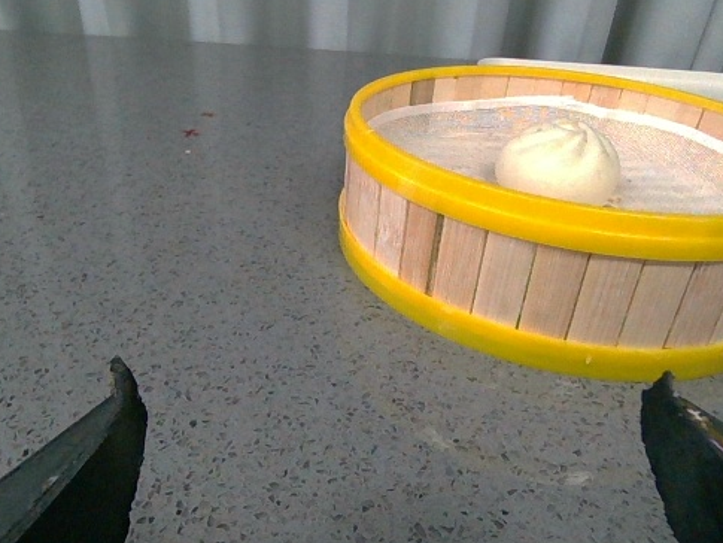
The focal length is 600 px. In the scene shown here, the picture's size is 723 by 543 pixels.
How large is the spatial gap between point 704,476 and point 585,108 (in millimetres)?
339

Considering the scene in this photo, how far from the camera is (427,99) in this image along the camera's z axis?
1.202ft

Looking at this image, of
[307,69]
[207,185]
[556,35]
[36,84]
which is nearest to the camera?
[207,185]

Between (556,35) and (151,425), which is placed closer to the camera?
(151,425)

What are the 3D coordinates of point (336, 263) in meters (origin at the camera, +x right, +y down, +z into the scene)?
(-0.013, -0.004, 0.290)

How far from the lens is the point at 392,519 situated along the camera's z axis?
0.548ft

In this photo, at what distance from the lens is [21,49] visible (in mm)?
671

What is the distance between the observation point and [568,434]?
0.203 meters

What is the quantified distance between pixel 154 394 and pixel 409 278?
10.9 cm

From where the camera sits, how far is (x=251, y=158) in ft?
1.326

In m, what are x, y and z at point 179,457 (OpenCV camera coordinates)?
(-0.056, 0.057, 0.180)

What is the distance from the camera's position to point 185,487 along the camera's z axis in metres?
0.171

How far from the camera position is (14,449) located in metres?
0.177

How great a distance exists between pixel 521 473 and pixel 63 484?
0.485 ft

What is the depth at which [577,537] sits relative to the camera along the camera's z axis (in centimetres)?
16.7

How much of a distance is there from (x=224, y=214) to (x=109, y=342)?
12.1 centimetres

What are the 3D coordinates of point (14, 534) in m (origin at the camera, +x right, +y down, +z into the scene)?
(-0.039, 0.029, 0.063)

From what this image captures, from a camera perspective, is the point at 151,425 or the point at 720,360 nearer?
the point at 151,425

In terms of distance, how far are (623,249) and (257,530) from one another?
0.145 metres

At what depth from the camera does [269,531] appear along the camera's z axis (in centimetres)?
16.1

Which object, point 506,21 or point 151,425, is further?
point 506,21

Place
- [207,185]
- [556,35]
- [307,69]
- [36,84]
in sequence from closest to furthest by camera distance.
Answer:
[207,185] < [36,84] < [307,69] < [556,35]

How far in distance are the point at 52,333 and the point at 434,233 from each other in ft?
0.504
